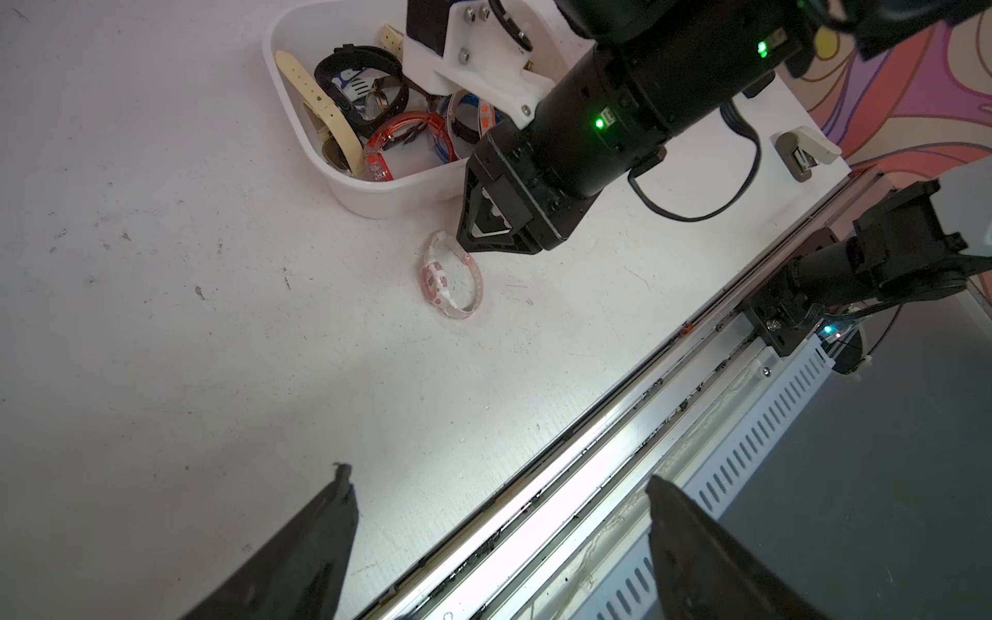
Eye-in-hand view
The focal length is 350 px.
The black watch seen at (353, 57), left or right of the fingertips, and how much? -> 122 mm to the left
If the hand keeps moving straight where it points, how far until the fingertips are level with the black watch seen at (353, 57)? -> 290 mm
